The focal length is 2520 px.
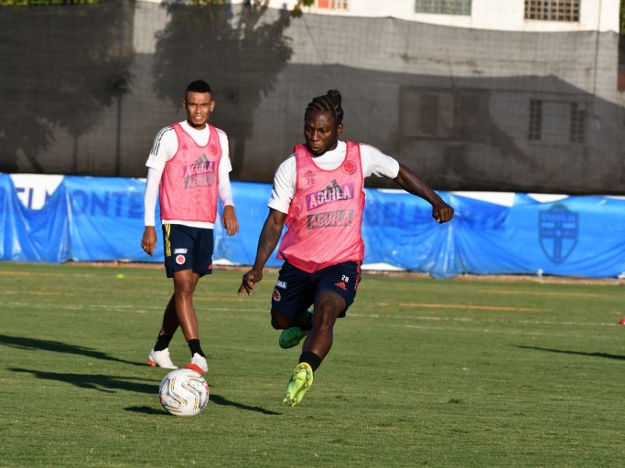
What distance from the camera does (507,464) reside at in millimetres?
11994

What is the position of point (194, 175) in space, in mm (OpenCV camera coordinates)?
(-924, -455, 19701)

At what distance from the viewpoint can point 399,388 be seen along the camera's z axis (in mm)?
18220

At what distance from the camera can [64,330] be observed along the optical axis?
25.7 meters

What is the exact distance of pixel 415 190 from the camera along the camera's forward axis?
15845 millimetres

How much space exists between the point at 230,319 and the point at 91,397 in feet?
46.7

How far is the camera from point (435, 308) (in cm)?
3594

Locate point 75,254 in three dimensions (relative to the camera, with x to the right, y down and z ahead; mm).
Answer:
(-4810, 418, 51083)

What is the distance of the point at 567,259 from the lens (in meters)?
51.3

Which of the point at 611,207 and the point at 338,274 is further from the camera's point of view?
the point at 611,207

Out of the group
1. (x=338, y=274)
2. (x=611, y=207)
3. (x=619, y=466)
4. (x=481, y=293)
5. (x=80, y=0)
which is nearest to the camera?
(x=619, y=466)

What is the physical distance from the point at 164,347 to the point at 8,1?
146 feet

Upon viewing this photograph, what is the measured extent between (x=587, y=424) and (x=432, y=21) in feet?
145

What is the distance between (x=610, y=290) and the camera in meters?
48.2

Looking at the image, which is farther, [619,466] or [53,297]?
[53,297]

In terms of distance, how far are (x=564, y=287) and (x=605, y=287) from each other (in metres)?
1.26

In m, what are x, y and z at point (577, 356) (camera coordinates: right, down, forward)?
(2.58, 1.19, 24.44)

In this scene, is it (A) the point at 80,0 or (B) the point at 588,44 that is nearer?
(B) the point at 588,44

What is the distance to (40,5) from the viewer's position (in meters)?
47.9

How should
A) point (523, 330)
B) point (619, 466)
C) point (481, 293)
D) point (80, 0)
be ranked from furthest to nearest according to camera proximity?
point (80, 0)
point (481, 293)
point (523, 330)
point (619, 466)

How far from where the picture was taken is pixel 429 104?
48318 mm

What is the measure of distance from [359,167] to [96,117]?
1271 inches

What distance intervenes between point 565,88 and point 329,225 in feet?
109
